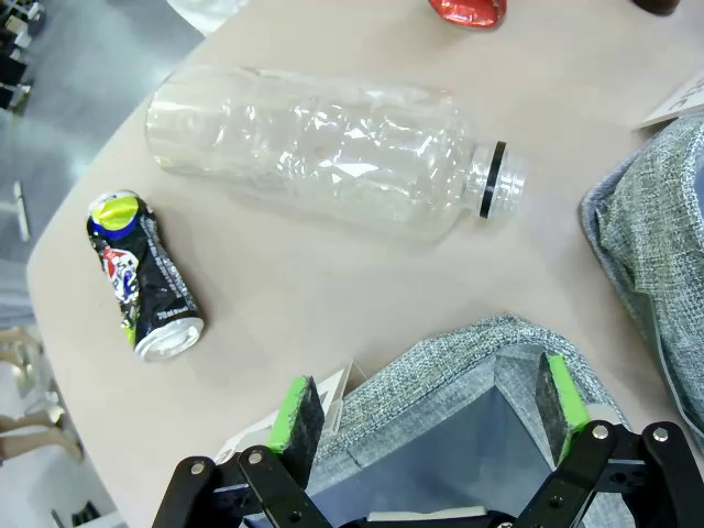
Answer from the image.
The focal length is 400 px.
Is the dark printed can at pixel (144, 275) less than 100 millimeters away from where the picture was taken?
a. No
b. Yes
a
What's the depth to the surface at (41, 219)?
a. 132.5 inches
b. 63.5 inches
b
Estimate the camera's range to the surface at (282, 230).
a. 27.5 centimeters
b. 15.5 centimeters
a
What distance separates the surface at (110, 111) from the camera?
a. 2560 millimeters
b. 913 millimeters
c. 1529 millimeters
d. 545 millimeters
c
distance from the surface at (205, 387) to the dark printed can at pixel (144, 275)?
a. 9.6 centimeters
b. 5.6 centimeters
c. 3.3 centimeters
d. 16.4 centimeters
a
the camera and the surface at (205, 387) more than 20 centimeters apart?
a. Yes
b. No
a
